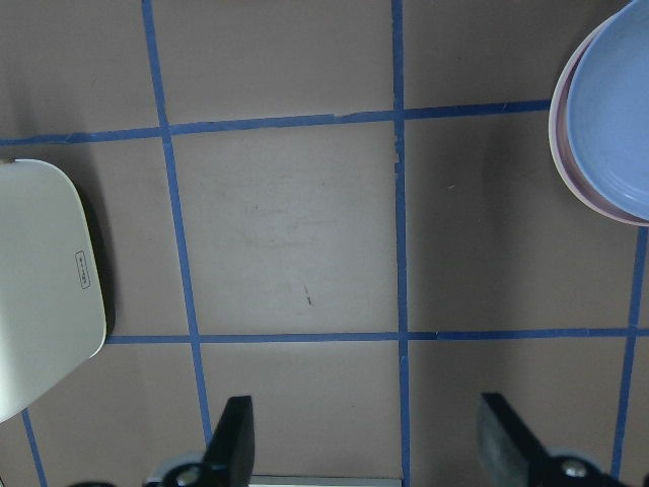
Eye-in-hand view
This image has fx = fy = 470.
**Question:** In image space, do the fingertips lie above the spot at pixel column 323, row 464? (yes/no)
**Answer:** yes

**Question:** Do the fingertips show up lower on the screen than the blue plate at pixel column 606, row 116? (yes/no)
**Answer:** yes

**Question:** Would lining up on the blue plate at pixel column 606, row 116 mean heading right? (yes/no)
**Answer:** yes

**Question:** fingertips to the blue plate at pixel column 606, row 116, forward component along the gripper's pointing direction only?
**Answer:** around 0.296m

